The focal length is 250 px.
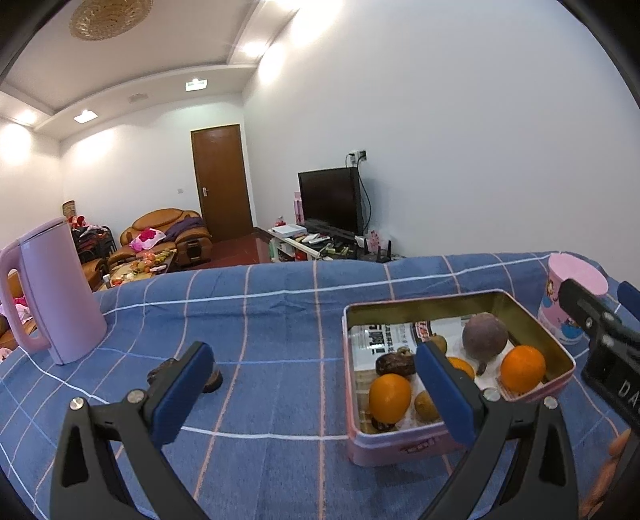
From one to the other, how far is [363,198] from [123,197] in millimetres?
3842

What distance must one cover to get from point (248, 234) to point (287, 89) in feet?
9.068

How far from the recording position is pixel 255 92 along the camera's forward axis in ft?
9.417

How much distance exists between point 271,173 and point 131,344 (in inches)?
124.82

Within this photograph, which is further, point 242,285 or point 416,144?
point 416,144

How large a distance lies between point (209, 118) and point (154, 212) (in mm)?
1903

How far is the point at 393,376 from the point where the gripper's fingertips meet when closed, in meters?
0.087

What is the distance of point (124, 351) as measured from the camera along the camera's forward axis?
0.261m

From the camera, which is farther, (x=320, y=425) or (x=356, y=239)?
(x=356, y=239)

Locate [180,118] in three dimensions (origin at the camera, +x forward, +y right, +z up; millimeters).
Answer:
(3134, -2278, 2668)

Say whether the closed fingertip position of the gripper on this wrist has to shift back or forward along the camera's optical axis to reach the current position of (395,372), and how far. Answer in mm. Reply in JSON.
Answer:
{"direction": "forward", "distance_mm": 49}

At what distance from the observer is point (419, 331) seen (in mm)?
251

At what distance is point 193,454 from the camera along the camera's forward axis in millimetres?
139

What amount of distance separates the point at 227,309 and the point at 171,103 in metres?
4.641

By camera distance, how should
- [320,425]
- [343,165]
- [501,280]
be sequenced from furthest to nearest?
[343,165], [501,280], [320,425]

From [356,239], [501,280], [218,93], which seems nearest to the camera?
[501,280]

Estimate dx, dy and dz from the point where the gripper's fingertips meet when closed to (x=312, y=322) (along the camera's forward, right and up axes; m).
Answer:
(0.150, 0.000, -0.021)

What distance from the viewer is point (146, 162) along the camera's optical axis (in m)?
3.081

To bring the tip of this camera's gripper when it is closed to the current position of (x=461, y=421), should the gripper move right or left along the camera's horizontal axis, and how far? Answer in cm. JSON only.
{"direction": "right", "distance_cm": 5.0}

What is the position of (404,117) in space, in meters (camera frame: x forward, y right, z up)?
(1.087, 0.507, 0.868)

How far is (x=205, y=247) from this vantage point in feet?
10.003

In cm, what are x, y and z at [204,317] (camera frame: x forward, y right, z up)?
(29.6, -14.1, -5.8)

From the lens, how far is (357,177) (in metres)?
1.415

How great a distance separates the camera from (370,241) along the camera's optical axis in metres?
1.423

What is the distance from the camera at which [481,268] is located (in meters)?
0.275

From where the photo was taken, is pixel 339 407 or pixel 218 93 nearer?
pixel 339 407

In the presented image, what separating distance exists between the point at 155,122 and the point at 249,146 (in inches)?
71.28
